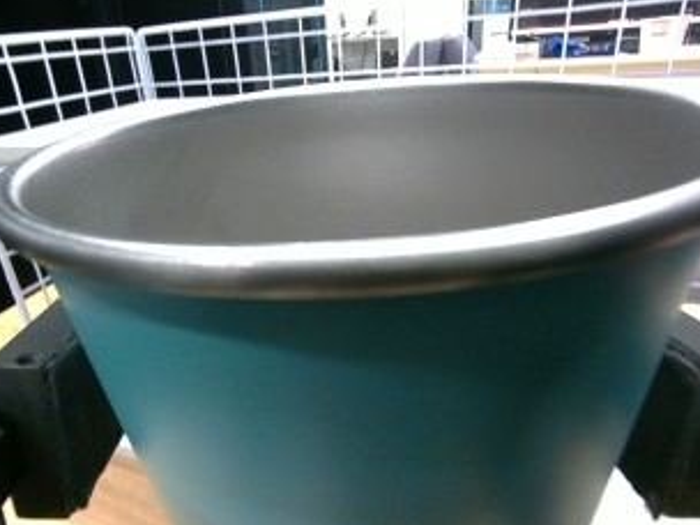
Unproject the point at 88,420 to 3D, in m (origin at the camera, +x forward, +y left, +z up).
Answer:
(0.075, 0.041, -0.025)

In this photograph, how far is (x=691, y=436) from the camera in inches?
2.95

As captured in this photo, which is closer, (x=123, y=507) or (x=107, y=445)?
(x=107, y=445)

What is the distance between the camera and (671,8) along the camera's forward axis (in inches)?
64.65

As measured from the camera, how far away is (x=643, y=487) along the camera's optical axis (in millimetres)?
82

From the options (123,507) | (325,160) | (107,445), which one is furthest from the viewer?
(123,507)

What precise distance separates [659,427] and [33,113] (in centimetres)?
142.5

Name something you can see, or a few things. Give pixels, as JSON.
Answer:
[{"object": "teal metal cup", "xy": [392, 328]}]

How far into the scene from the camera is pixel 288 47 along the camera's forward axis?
1.626 m

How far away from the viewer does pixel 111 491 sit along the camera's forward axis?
28.7 centimetres

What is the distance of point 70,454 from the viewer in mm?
70

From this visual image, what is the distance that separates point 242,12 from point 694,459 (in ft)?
4.785

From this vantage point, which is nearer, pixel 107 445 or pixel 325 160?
pixel 107 445

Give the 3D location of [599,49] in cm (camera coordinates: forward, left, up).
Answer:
(159.1, -75.8, 65.2)

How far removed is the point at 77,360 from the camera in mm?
71

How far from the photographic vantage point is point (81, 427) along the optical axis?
7.3 cm

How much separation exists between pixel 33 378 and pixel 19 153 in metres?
0.239
